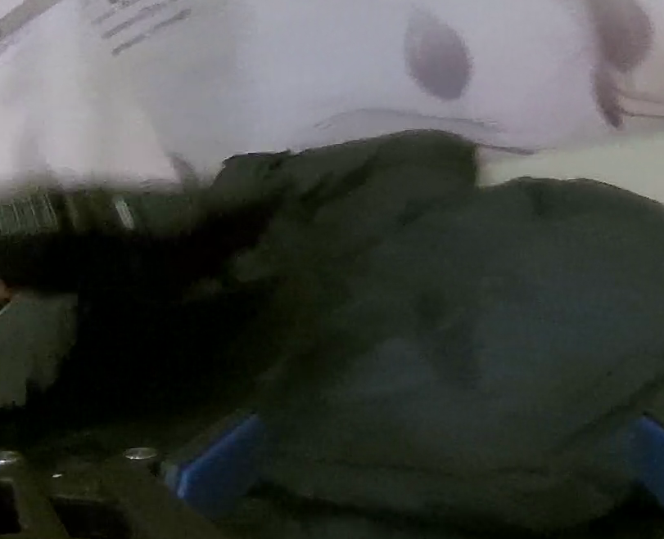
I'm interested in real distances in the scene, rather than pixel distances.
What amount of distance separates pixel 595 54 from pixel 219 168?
1.173 feet

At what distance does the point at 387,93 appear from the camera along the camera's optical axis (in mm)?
505

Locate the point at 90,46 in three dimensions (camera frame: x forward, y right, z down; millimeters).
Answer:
(596, -272, -237)

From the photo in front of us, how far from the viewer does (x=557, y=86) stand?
445mm

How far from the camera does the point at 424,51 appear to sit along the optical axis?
0.473m

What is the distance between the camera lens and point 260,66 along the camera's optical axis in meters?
0.524

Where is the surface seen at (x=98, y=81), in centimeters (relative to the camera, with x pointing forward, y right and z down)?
(61.9, -26.6, -20.4)

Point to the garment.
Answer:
(499, 315)

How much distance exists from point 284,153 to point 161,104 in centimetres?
14.7

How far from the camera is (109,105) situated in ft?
2.075

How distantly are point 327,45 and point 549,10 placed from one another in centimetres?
18.7

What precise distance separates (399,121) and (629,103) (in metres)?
0.195

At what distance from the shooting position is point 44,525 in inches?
2.74

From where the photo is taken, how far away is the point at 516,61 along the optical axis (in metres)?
0.447

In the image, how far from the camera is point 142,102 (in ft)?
2.013

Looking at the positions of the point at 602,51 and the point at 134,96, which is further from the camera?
the point at 134,96

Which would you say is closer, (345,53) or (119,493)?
(119,493)
